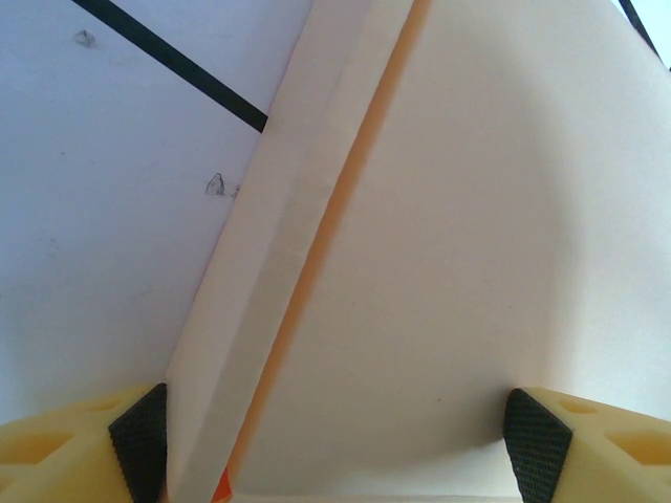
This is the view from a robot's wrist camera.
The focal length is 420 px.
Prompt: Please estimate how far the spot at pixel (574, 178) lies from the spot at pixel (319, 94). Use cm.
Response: 9.1 centimetres or so.

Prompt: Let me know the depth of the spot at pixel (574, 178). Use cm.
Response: Around 12.7 centimetres.

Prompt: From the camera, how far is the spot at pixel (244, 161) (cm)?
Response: The spot at pixel (244, 161) sits about 9.2 centimetres away.

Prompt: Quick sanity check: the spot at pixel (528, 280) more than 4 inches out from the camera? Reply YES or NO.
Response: YES

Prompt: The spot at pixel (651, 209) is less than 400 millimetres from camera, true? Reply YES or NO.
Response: YES

